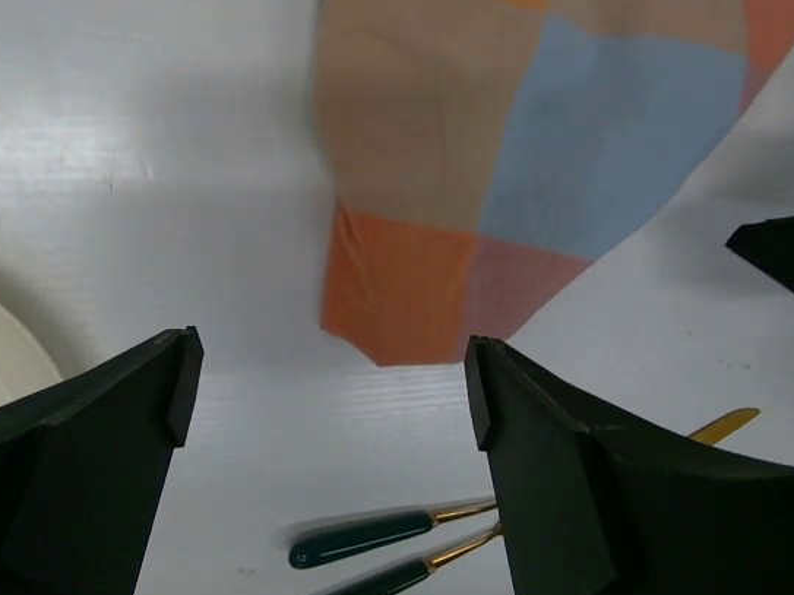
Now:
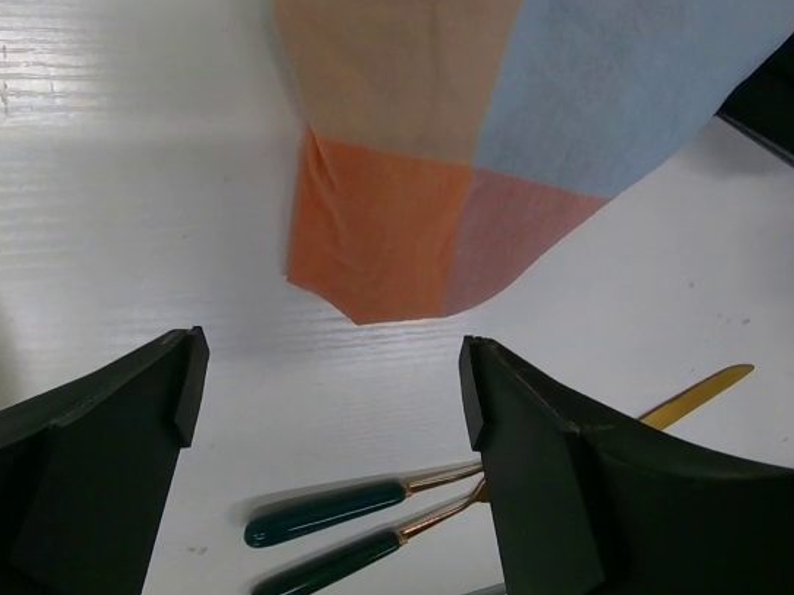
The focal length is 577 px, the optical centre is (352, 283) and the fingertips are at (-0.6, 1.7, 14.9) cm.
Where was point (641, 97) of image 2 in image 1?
[615, 175]
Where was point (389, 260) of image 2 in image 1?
[410, 310]
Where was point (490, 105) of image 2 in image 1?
[490, 184]
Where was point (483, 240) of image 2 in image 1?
[491, 292]
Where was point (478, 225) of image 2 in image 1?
[487, 280]
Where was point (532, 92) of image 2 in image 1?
[525, 173]
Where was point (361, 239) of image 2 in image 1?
[385, 292]
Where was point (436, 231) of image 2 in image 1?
[450, 285]
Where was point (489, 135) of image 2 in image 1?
[489, 208]
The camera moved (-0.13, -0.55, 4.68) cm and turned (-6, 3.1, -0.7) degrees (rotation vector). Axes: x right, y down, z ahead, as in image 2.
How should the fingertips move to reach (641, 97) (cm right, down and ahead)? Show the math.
In image 1: (615, 175)
Lens distortion: small
Without the rotation = (615, 175) rotated by (6, -3.1, 0.7) degrees = (586, 117)
Disparity in x = 586 - 641 = -55 px
Pixels from centre = 586 - 352 = 234 px
Depth = (focal length * move right - pixels from centre * move ahead) / disparity = (577 * (-0.13) - 234 * 4.68) / (-55) = (-75.01 - 1095.12) / (-55) = -1170.13 / (-55) = 21.3 cm
Right of the camera = (x - centre x) * depth / focal length = (641 - 352) * 21.3 / 577 = 10.7 cm
Down from the camera = (y - centre y) * depth / focal length = (97 - 283) * 21.3 / 577 = -6.9 cm
Offset = (right, down, depth) - fingertips = (10.7, -6.9, 21.3) - (-0.6, 1.7, 14.9) = (11.3, -8.6, 6.4) cm
Between the fingers? no
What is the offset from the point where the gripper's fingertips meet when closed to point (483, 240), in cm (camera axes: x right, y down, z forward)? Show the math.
In image 1: (491, 292)
Lens distortion: small
Without the rotation = (491, 292) rotated by (6, -3.1, 0.7) degrees = (459, 233)
Disparity in x = 459 - 483 = -24 px
Pixels from centre = 459 - 352 = 107 px
Depth = (focal length * move right - pixels from centre * move ahead) / disparity = (577 * (-0.13) - 107 * 4.68) / (-24) = (-75.01 - 500.76) / (-24) = -575.77 / (-24) = 24.0 cm
Right of the camera = (x - centre x) * depth / focal length = (483 - 352) * 24.0 / 577 = 5.4 cm
Down from the camera = (y - centre y) * depth / focal length = (240 - 283) * 24.0 / 577 = -1.8 cm
Offset = (right, down, depth) - fingertips = (5.4, -1.8, 24.0) - (-0.6, 1.7, 14.9) = (6.0, -3.5, 9.1) cm
Between the fingers? no
